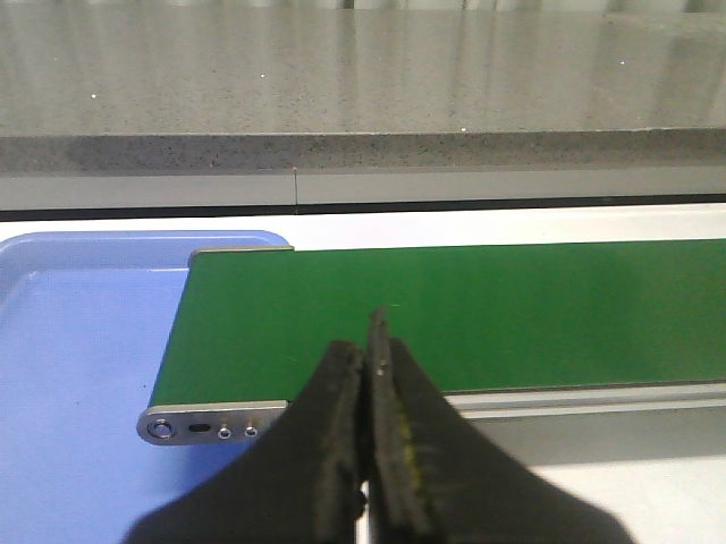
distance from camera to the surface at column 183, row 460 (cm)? The surface at column 183, row 460 sits about 35 cm away.
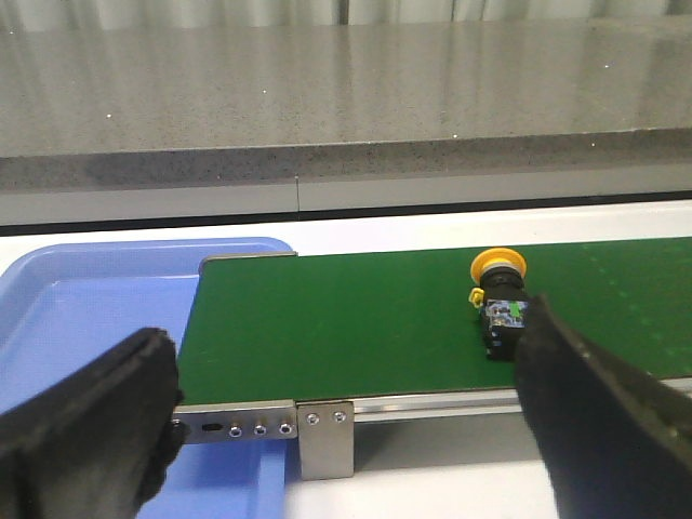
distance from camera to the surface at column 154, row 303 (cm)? The surface at column 154, row 303 sits about 49 cm away.
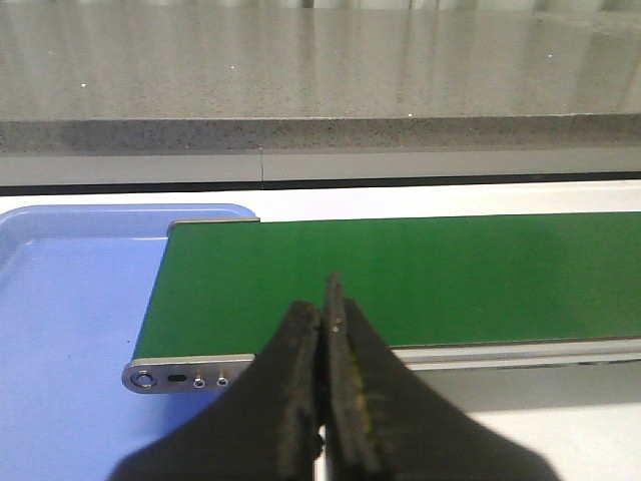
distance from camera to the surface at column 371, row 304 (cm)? The surface at column 371, row 304 sits about 35 cm away.
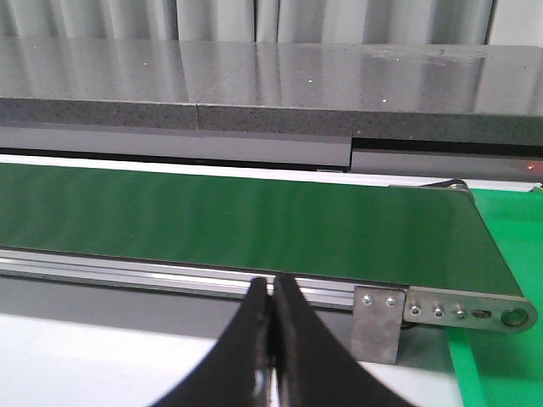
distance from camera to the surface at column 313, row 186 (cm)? The surface at column 313, row 186 sits about 42 cm away.
